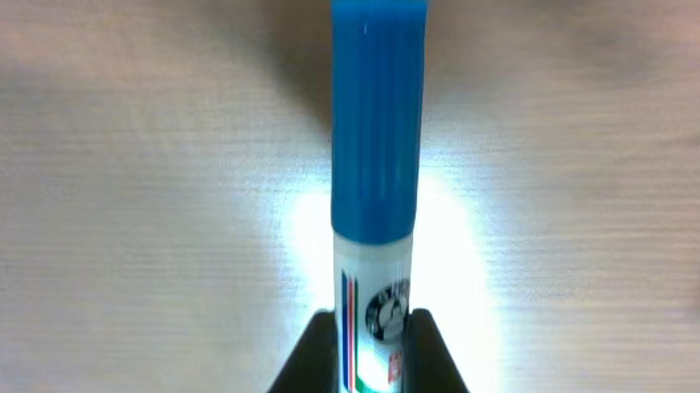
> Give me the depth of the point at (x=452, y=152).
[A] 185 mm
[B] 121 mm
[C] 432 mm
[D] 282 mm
B
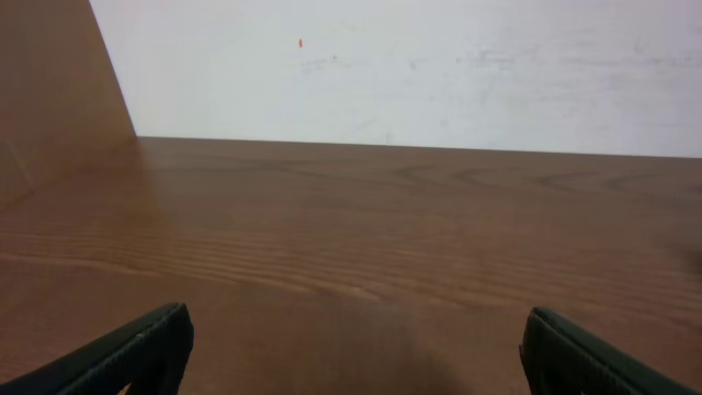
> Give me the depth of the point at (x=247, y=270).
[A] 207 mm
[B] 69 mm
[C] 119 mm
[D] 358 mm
D
